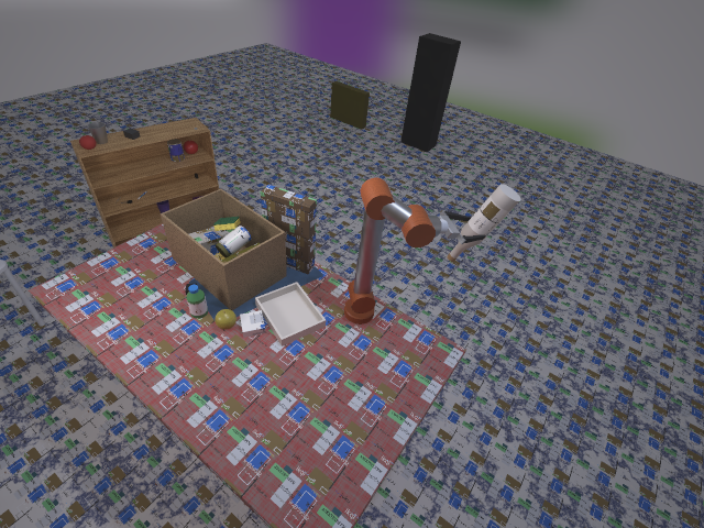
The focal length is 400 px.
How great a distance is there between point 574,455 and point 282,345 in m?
1.594

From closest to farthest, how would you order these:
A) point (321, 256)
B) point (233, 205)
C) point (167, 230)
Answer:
1. point (167, 230)
2. point (233, 205)
3. point (321, 256)

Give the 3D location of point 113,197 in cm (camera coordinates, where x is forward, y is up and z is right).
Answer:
(230.2, 37.9, -135.6)

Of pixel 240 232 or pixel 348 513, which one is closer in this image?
pixel 348 513

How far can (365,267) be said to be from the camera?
1.289 metres

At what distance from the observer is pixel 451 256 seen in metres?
1.370

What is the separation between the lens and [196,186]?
2.455 meters

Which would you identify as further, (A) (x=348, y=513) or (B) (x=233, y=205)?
(B) (x=233, y=205)

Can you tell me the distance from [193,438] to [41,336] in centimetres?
167.3

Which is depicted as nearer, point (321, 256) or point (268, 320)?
point (268, 320)

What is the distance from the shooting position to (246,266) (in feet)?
4.533

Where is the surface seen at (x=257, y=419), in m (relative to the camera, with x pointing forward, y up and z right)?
(1.158, -0.446, -0.269)

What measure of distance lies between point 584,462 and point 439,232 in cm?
157.4

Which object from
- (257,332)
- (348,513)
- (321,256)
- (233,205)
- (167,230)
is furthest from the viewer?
(321,256)

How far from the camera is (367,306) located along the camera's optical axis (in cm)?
139.7

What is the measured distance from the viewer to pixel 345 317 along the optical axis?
1.459 meters

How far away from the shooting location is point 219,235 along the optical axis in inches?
61.15

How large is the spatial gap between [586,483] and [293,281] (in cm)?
165.0

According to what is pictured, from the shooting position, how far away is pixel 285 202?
1.425m

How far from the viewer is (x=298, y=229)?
4.851 ft

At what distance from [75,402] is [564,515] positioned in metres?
2.310

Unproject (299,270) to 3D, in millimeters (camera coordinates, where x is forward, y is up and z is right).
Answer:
(1614, -24, -209)

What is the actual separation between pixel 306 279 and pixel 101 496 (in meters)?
1.239
